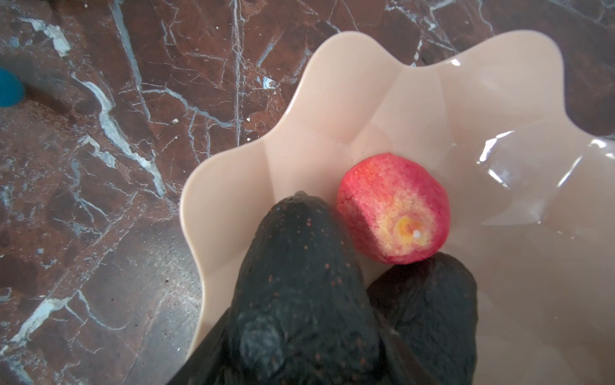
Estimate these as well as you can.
To reach the fruit bowl seen at (471, 115), which vertical direction in the picture must the pebbly black avocado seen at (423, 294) travel? Format: JSON
=> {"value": "up"}
In a straight line, is the red fruit seen at (394, 207) more than 40 mm from where the gripper's fingertips are? Format: JSON
=> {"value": true}
To open up space between the gripper and the pebbly black avocado, which way should the gripper move sideways? Format: JSON
=> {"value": "left"}
Is the end effector offset to the right relative to the fruit bowl seen at (471, 115)? Format: JSON
=> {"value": false}
